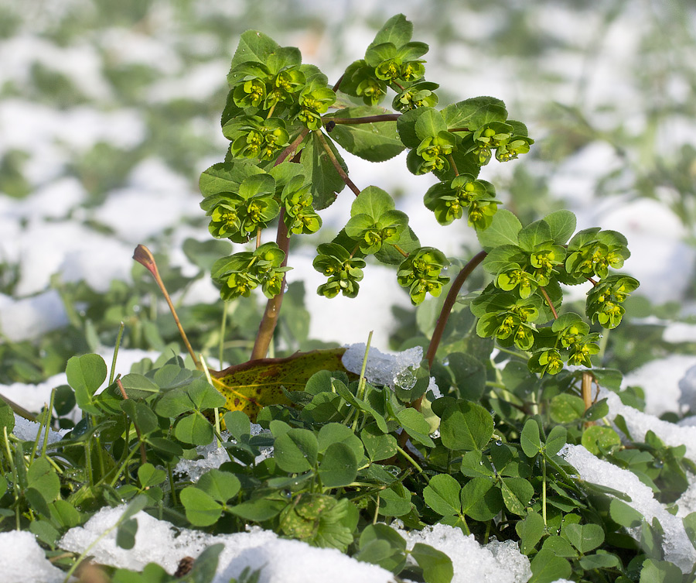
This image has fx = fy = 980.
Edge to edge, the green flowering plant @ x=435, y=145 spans 9.1 centimetres.
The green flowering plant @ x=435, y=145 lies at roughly 19.4 centimetres from the camera.
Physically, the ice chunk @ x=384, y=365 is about 1.8 centimetres in length.
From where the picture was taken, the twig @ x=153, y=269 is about 22.7 centimetres away.
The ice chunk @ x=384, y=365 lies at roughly 23.1 centimetres from the camera.
